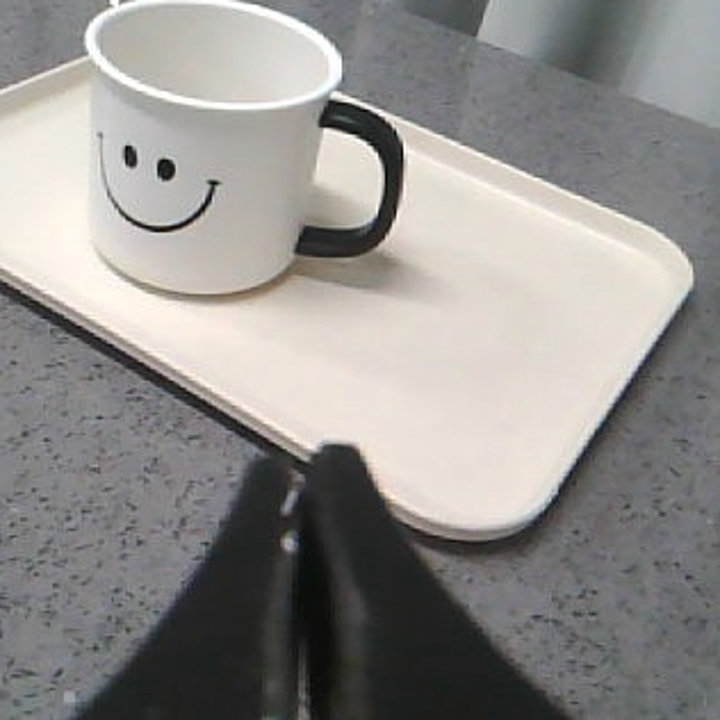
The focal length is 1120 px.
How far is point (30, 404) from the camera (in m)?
0.371
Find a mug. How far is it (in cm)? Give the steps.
Position in the image: (247, 131)
Edges: (90, 147), (400, 139)
Apparent span = sqrt((400 - 90)**2 + (147 - 139)**2) = 310 px
Actual span ~ 11.3 cm
Depth = focal length * actual span / apparent span = 1120 * 11.3 / 310 = 40.8 cm
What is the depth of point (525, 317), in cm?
44.8
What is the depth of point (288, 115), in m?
0.382
